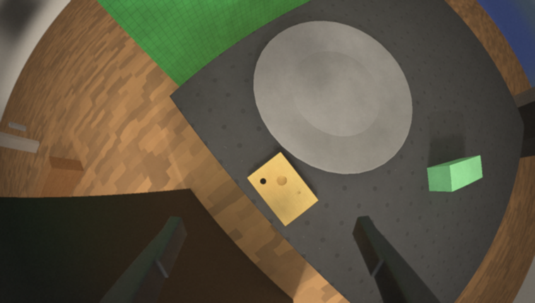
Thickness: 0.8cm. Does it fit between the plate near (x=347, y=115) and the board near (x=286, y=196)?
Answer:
yep
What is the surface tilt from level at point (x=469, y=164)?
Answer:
0 degrees
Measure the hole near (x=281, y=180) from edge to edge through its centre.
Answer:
1.3cm
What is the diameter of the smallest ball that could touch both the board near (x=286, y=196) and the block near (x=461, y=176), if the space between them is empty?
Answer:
21.3cm
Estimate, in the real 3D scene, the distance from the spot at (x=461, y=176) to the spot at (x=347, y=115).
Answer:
22.6cm
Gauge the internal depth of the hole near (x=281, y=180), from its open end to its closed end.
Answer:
1.1cm
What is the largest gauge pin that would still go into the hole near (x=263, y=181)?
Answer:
0.9cm
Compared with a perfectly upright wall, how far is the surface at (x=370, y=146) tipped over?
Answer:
67 degrees
